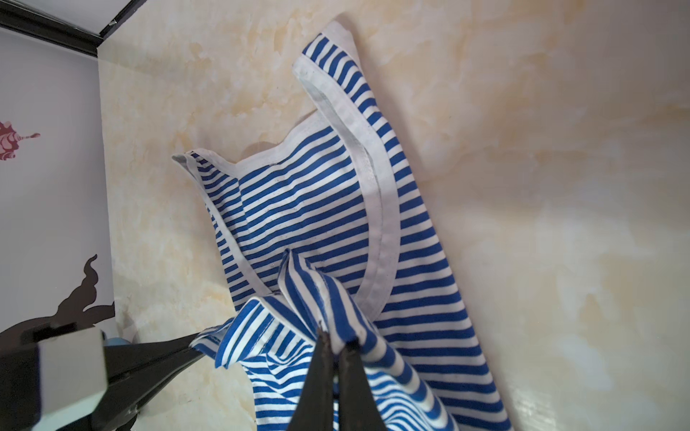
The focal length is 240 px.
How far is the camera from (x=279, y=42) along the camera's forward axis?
0.679 ft

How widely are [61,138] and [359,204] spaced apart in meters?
0.629

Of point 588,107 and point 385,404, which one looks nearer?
point 588,107

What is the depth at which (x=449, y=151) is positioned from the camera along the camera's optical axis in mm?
141

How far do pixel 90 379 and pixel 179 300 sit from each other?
0.248 meters

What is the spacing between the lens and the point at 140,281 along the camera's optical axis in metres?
0.408

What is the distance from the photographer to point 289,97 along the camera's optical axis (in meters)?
0.204

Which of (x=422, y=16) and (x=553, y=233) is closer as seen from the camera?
(x=553, y=233)

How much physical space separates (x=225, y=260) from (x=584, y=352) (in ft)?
0.898

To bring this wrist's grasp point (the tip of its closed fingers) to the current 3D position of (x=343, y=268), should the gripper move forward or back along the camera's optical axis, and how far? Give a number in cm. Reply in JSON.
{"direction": "forward", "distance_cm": 8.1}

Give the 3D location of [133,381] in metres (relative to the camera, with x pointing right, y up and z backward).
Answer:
(-0.143, -0.118, -0.171)

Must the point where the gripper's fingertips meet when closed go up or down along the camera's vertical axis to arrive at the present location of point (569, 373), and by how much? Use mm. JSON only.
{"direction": "down", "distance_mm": 27}

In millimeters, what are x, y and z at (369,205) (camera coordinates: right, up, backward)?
(23, 0, -160)

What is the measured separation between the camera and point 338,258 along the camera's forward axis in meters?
0.178

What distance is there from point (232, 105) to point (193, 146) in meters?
0.085

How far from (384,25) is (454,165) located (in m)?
0.096

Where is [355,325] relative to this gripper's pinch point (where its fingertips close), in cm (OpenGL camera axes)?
(0.9, 0.6, -0.1)

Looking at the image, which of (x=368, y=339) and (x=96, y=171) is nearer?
(x=368, y=339)

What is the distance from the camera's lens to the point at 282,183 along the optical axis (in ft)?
0.686

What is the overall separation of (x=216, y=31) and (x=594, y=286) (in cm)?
35.0

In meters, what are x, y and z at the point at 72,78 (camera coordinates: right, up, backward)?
(-0.511, 0.231, -0.469)

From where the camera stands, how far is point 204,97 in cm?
27.2

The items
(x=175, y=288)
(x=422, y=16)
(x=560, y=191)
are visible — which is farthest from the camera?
(x=175, y=288)

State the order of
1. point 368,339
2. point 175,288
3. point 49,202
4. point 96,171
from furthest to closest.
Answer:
point 96,171 > point 49,202 > point 175,288 > point 368,339

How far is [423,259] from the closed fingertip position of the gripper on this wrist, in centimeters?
7.5

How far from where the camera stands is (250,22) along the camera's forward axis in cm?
22.5

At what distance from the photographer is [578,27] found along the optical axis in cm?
10.9
